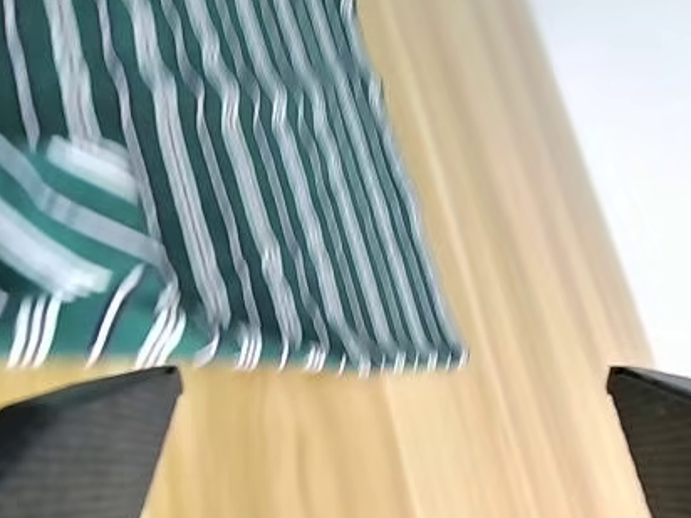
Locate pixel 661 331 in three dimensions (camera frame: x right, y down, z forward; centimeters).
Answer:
(37.4, 8.6, 59.5)

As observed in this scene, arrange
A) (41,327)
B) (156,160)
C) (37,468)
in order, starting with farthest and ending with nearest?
1. (156,160)
2. (41,327)
3. (37,468)

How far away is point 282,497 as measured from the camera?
0.209m

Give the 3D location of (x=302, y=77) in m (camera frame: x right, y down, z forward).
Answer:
(-0.029, -0.120, 0.369)

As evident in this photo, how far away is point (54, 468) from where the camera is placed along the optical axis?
0.059 metres

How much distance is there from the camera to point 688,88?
653 millimetres

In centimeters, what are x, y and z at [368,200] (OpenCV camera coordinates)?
(1.6, -4.0, 36.4)

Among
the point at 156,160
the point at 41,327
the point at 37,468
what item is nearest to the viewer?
the point at 37,468

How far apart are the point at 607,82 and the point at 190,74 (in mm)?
624

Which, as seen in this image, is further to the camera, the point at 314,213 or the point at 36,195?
the point at 314,213

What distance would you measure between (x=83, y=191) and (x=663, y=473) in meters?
0.208

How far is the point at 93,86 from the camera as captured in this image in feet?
0.767

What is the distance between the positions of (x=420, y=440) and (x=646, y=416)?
0.761ft

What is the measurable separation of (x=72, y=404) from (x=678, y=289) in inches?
26.87

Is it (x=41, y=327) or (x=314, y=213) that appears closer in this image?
(x=41, y=327)

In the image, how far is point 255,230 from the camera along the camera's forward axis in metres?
0.268

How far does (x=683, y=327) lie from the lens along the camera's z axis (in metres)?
0.583

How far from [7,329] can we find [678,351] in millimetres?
651

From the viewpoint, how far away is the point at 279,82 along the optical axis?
34.6 cm

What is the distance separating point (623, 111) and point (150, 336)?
69.8cm

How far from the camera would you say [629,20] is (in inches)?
28.54

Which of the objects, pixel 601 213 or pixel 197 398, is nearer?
pixel 197 398

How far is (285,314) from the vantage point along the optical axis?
0.257m
